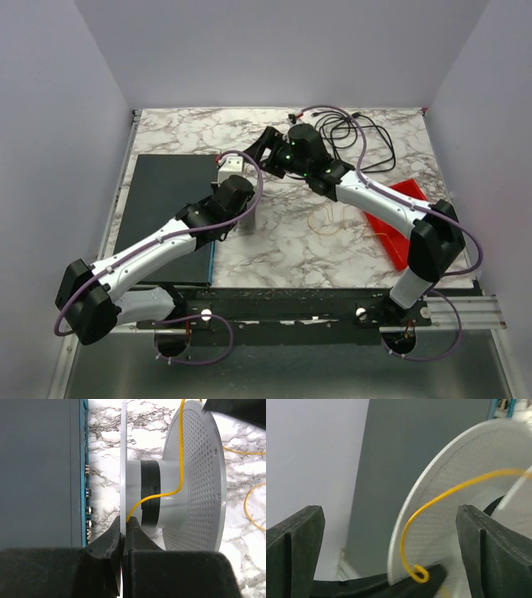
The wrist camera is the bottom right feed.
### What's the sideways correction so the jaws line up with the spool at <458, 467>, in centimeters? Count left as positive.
-4.7

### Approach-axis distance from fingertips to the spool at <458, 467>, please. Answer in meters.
0.055

